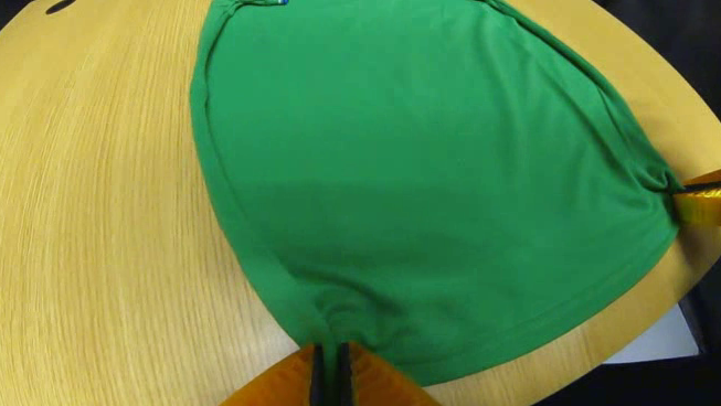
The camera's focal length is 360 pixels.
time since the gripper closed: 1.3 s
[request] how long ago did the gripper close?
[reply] the gripper closed 1.3 s ago.
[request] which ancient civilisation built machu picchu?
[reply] machu picchu was built by the inca.
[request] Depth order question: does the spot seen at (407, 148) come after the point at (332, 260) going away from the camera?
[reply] yes
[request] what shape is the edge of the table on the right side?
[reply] curved and rounded
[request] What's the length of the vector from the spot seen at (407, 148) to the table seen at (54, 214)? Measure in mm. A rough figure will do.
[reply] 206 mm
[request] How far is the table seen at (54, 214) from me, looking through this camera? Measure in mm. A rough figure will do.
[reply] 143 mm
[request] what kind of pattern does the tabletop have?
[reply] it has a fine, streaky wood grain running along it.
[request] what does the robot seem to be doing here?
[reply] it looks like it's handling a piece of green fabric, maybe to spread it out or fold it.
